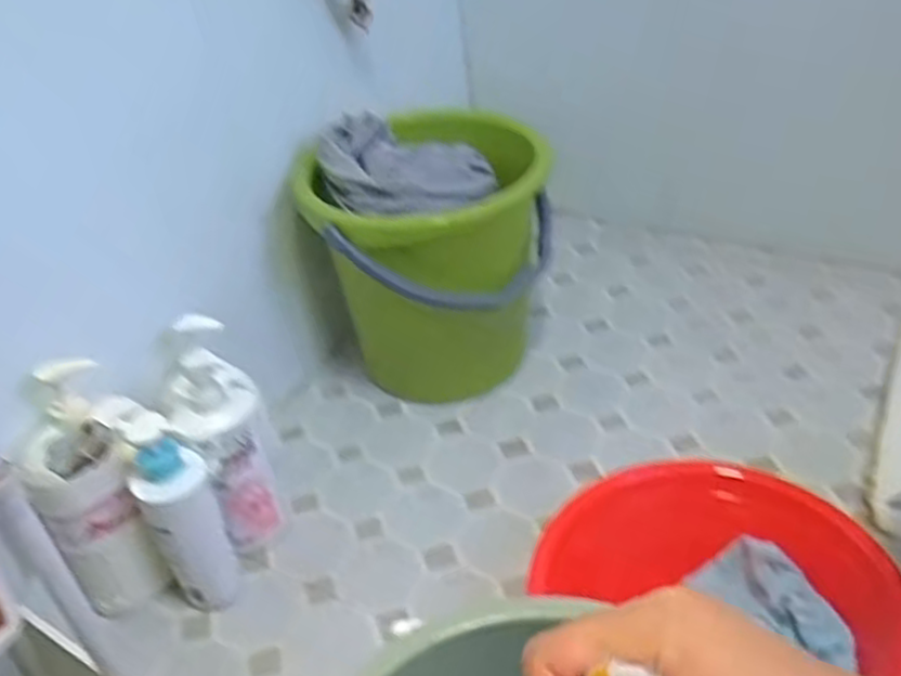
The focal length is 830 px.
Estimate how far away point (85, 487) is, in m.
0.793
